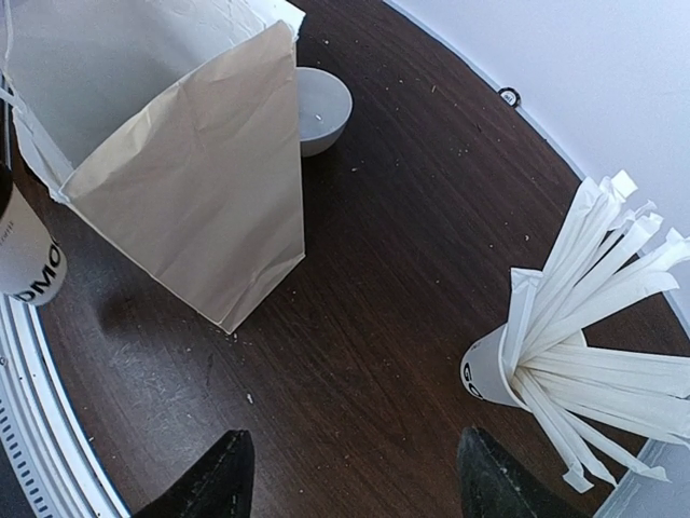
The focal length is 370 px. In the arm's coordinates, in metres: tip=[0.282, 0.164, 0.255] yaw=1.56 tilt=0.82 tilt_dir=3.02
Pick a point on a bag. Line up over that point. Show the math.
Bag: pixel (154, 112)
Going straight down, the gripper lands at: (325, 419)
Offset right in the picture ≈ -0.069 m
Offset up in the picture ≈ 0.100 m
Picture right, in the arm's axes = (cos(yaw), sin(yaw)) = (cos(1.56), sin(1.56)) = (0.011, 1.000)
Picture up, in the arm's axes = (-sin(yaw), cos(yaw)) = (-1.000, 0.011)
Move = offset right * picture right + offset up * picture up = -0.069 * (0.011, 1.000) + 0.100 * (-1.000, 0.011) = (-0.101, -0.068) m
Goal = tip + move = (0.282, 0.164) + (-0.101, -0.068) = (0.181, 0.096) m
Length of the move = sqrt((-0.101)^2 + (-0.068)^2) = 0.122 m
Lined up already (within 0.02 m)? 0.122 >= 0.02, so no
